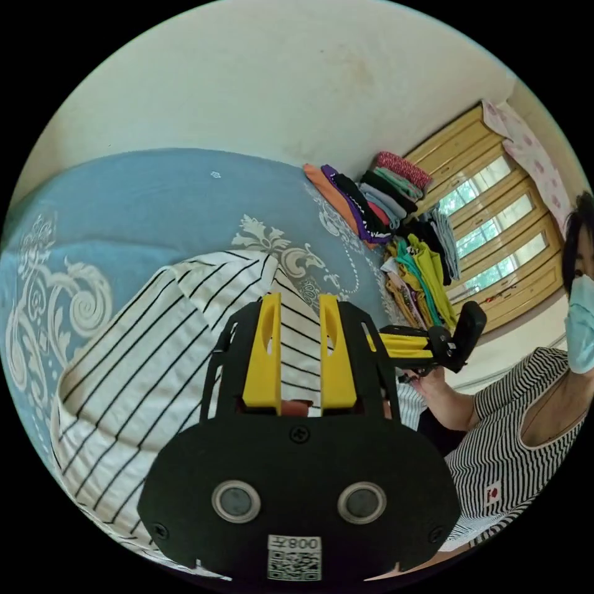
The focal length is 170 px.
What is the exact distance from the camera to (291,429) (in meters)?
0.047

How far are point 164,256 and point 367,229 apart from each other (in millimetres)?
994

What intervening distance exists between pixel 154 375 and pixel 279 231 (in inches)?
20.18

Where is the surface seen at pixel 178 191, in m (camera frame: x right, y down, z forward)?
(-0.321, -0.288, 0.365)

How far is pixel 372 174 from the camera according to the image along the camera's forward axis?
1.327m

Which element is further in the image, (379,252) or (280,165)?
(379,252)

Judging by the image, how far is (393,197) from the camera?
51.99 inches

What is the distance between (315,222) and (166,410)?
2.618 feet

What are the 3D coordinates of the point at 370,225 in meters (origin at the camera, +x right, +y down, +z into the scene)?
(0.437, -0.430, 0.949)

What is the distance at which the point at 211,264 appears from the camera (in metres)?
0.342

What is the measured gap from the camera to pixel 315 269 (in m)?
0.587

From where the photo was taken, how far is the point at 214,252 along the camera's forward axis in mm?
354

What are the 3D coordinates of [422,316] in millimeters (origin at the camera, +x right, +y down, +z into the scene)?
(762, 111, 899)

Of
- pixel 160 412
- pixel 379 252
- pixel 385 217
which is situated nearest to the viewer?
pixel 160 412

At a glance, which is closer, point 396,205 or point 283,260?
point 283,260

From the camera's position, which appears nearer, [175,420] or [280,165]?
[175,420]

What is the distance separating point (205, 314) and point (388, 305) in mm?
829

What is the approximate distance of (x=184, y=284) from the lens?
0.295m

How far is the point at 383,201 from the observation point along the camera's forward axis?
53.69 inches

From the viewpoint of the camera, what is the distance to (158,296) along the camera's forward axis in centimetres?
25.7

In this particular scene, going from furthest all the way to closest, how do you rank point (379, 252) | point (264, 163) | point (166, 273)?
point (379, 252)
point (264, 163)
point (166, 273)

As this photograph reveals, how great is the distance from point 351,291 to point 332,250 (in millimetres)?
194

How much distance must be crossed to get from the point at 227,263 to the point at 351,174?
1.727 meters
